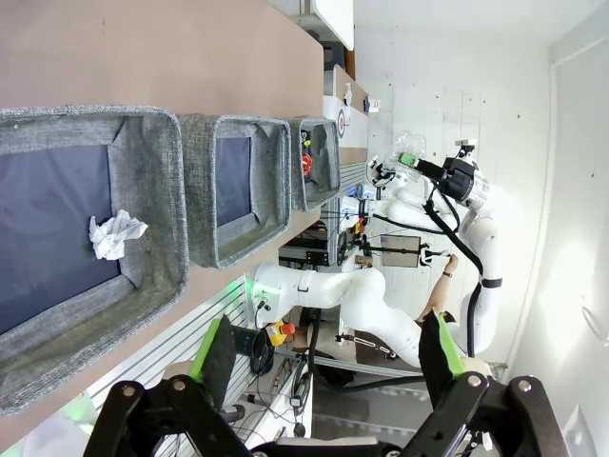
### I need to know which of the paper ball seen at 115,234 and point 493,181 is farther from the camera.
point 493,181

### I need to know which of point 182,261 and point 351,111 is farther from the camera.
point 351,111

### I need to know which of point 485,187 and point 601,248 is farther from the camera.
point 601,248

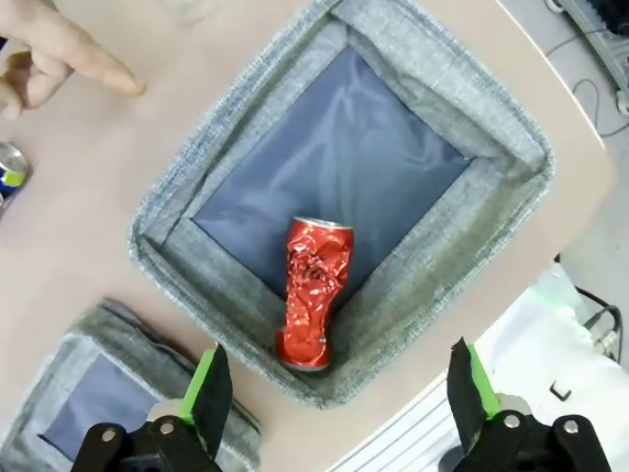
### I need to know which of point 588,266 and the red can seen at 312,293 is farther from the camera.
point 588,266

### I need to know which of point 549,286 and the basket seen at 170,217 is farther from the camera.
point 549,286

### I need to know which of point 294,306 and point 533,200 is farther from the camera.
point 294,306

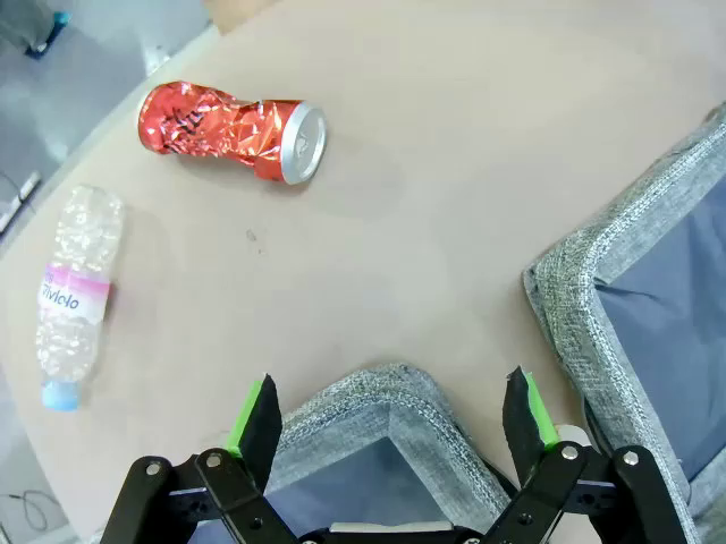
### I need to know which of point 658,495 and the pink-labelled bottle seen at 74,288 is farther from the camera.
pink-labelled bottle seen at 74,288

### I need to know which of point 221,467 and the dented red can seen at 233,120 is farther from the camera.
dented red can seen at 233,120

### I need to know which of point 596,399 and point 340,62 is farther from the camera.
point 340,62

